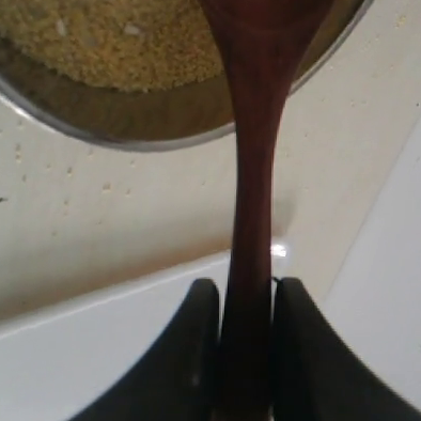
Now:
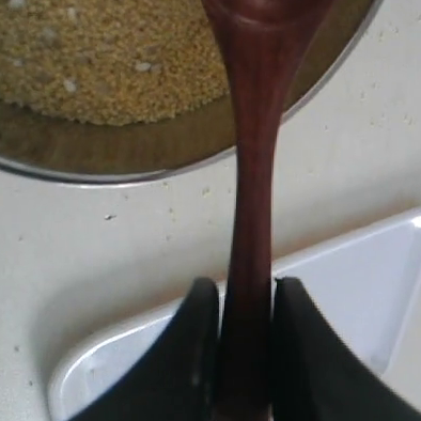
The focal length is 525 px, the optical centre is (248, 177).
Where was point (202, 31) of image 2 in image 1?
[191, 12]
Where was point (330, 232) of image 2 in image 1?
[202, 250]
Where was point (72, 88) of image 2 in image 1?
[62, 31]
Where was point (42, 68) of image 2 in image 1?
[39, 0]
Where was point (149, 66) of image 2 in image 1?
[137, 32]
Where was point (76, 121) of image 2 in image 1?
[53, 70]
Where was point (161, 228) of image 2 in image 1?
[50, 221]
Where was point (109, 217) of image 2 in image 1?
out of view
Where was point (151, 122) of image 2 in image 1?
[124, 91]
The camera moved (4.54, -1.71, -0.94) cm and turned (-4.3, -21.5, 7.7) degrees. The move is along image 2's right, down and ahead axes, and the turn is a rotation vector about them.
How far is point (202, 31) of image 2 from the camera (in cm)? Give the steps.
Match in image 1: (191, 12)
Lens distortion: small
Corrected for the turn = (191, 12) rotated by (4.3, 21.5, -7.7) degrees = (366, -41)
Disparity in x = 366 − 202 = 164 px
Pixels from centre = 366 − 248 = 118 px
Depth = (focal length × move right − pixels from centre × move ahead) / disparity = (525 × 4.54 − 118 × (-0.94)) / 164 = (2383.5 − (-110.92)) / 164 = 2494.42 / 164 = 15.2 cm
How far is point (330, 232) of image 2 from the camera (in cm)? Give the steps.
Match in image 1: (202, 250)
Lens distortion: small
Corrected for the turn = (202, 250) rotated by (4.3, 21.5, -7.7) degrees = (411, 204)
Disparity in x = 411 − 330 = 81 px
Pixels from centre = 411 − 248 = 163 px
Depth = (focal length × move right − pixels from centre × move ahead) / disparity = (525 × 4.54 − 163 × (-0.94)) / 81 = (2383.5 − (-153.22)) / 81 = 2536.72 / 81 = 31.3 cm
